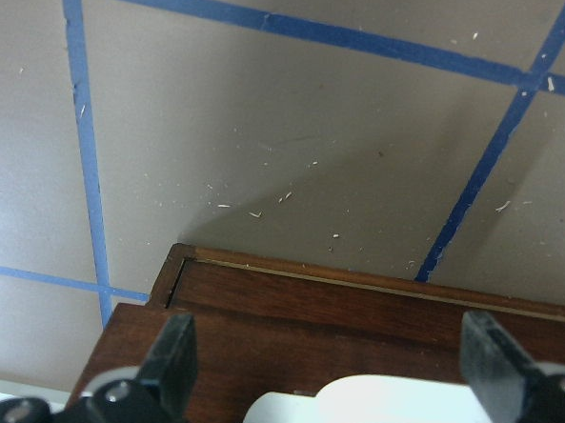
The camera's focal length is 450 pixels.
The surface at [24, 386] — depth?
48.4 cm
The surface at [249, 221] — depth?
30.6 cm
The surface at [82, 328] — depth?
40.5 cm
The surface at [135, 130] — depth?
27.0 cm
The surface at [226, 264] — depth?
31.2 cm
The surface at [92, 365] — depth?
23.9 cm
